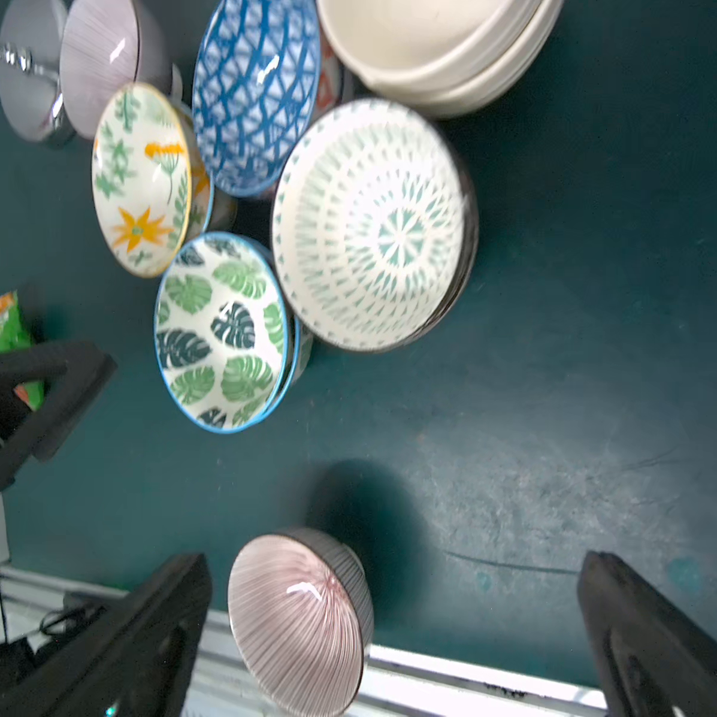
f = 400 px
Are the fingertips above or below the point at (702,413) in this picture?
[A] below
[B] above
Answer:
A
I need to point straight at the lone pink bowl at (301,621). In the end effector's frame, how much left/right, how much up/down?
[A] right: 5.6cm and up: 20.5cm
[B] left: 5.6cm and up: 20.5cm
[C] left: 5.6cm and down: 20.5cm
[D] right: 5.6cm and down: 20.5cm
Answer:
C
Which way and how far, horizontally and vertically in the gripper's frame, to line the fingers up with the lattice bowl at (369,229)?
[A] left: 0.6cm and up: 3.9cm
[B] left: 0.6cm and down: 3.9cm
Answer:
A
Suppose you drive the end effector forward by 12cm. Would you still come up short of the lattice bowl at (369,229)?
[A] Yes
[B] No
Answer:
A
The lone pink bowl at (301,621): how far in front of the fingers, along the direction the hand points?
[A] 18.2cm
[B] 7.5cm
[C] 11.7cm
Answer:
C
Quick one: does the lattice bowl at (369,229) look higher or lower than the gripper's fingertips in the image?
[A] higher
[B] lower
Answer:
A
